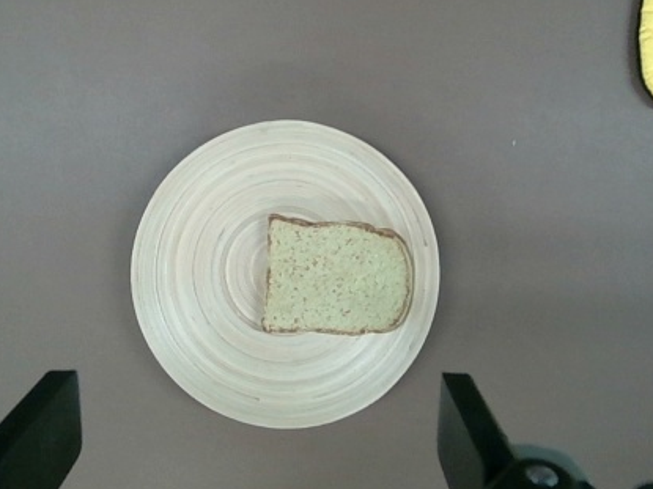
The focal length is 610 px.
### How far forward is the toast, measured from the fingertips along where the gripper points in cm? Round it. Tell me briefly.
43 cm.

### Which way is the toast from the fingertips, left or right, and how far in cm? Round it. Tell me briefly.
5 cm right, more or less.

